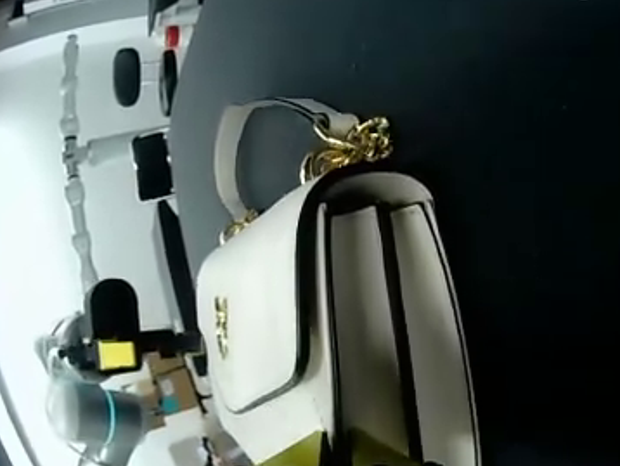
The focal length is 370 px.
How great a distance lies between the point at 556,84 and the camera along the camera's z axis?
6.9 centimetres

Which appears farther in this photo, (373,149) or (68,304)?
(68,304)

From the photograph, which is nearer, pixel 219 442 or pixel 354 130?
pixel 354 130

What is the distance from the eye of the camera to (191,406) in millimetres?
2337

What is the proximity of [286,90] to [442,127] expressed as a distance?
0.384 feet

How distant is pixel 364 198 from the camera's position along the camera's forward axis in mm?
124

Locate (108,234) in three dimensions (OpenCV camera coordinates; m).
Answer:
(-1.612, -0.043, 2.626)

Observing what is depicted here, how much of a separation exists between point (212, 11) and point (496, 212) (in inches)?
13.78

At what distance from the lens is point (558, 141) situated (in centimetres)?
7.3

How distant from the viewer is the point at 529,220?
0.084 meters

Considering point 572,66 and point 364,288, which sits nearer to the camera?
point 572,66

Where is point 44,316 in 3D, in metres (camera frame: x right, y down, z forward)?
(-2.148, 0.555, 2.323)

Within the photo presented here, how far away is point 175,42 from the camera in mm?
2957

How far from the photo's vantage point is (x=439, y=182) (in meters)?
0.112

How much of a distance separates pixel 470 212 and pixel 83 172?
3.143m

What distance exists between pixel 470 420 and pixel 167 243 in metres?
1.348

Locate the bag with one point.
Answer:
(340, 314)

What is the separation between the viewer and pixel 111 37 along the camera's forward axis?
2656 mm
